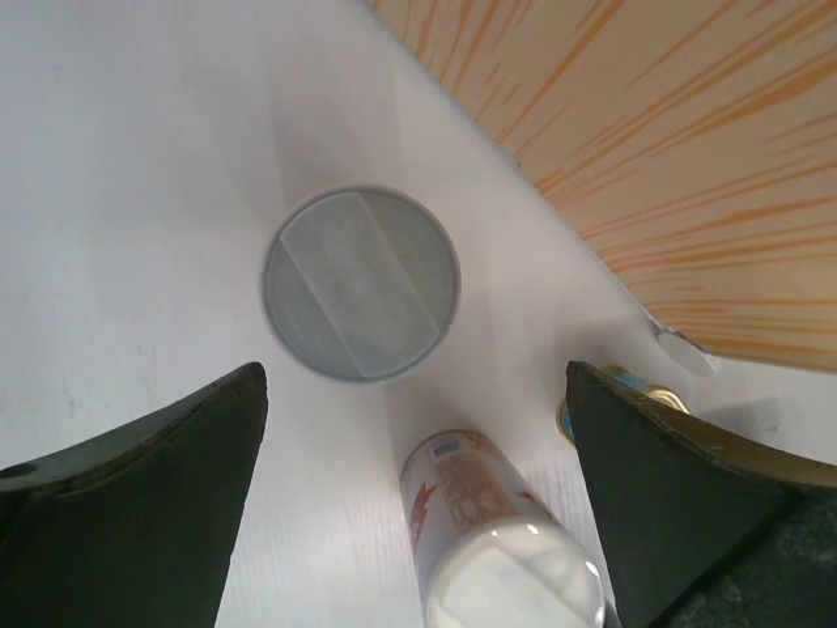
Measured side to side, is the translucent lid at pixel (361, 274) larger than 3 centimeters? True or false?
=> true
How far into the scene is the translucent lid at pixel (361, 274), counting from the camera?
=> 16 centimeters
